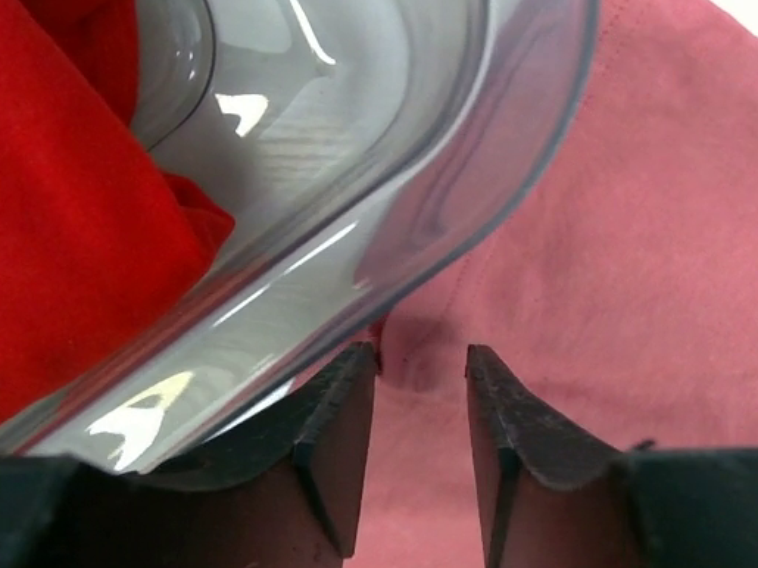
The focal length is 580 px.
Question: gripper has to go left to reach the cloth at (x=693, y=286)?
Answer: no

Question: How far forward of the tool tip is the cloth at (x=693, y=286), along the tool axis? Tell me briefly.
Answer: About 0.029m.

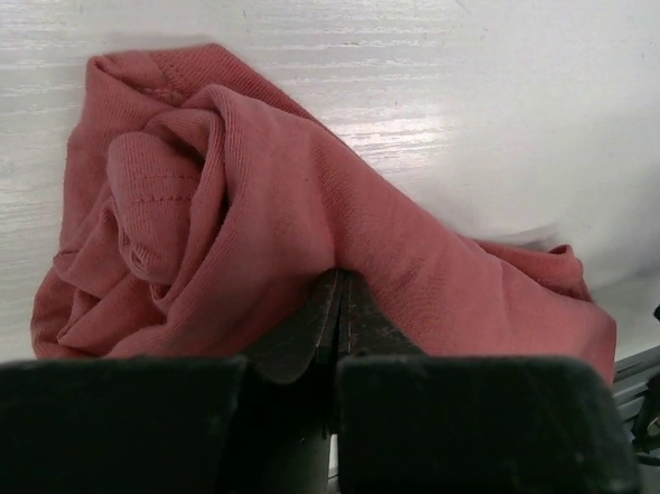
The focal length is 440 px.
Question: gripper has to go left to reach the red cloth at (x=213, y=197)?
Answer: yes

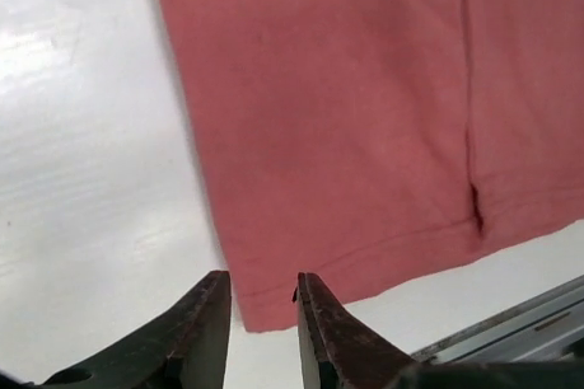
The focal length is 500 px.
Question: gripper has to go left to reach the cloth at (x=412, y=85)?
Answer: no

